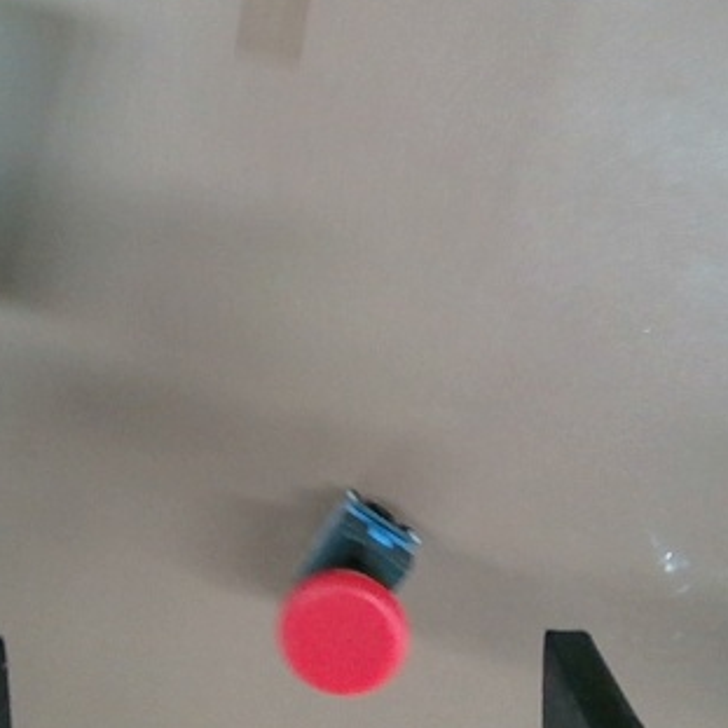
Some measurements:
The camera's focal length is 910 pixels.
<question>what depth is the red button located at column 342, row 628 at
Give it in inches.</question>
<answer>Around 10.5 inches.</answer>
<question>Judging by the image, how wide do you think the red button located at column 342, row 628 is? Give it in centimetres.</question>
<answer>Around 3.8 centimetres.</answer>
